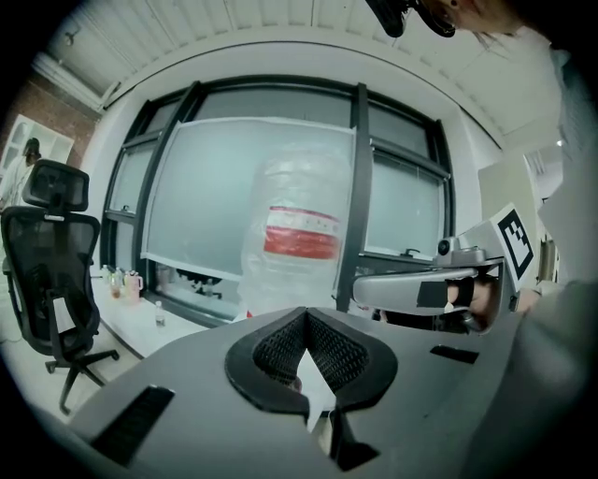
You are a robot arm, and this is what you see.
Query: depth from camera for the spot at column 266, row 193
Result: 11.9 in
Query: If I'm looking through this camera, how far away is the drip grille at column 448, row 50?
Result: I can't answer that: there isn't a drip grille in the photo.
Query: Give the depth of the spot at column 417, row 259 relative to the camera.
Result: 32.6 in
